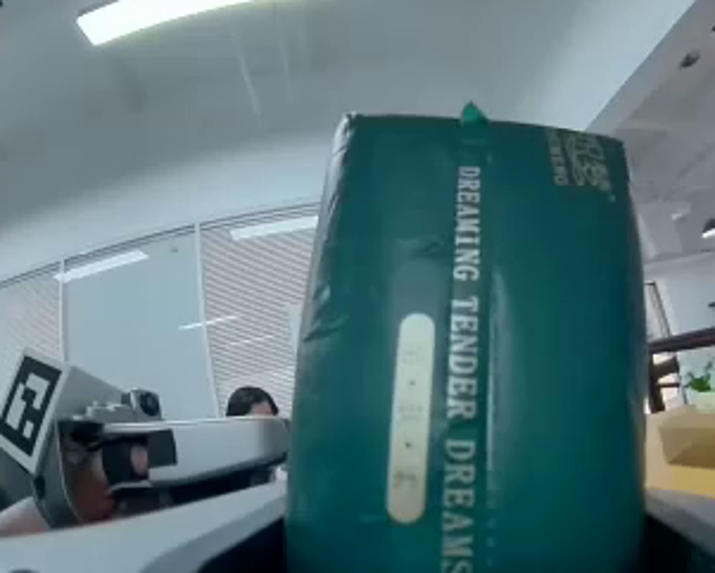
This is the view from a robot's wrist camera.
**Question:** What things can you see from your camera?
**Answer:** I can see a wrapped package with printed lettering, a black-and-white square marker, the top of a person's head, glass panels with blinds, ceiling lights and a plant.

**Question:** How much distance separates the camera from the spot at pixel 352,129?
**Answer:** 9.9 centimetres

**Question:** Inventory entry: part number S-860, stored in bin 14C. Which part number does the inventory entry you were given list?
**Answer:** S-860

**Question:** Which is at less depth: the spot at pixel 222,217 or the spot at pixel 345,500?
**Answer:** The spot at pixel 345,500

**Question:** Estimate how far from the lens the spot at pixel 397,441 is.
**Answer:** 6.7 centimetres

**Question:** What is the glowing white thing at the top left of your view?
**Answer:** It is a ceiling light.

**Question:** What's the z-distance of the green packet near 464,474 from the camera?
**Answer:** 6.2 centimetres

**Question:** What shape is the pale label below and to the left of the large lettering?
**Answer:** It is a long, narrow strip with rounded ends.

